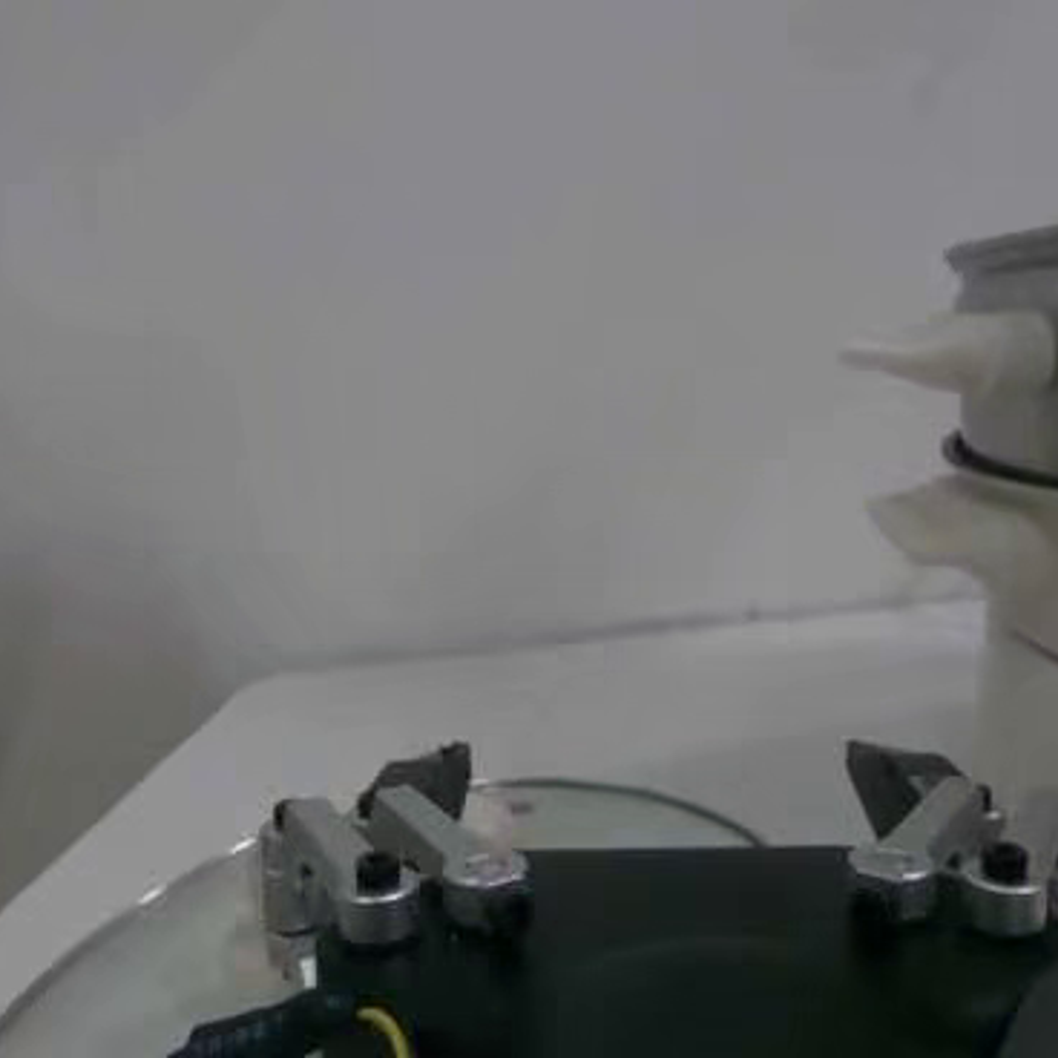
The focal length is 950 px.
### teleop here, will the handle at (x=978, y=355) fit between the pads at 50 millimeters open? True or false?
true

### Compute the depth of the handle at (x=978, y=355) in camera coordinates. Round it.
From the lens, the handle at (x=978, y=355) is about 0.28 meters away.

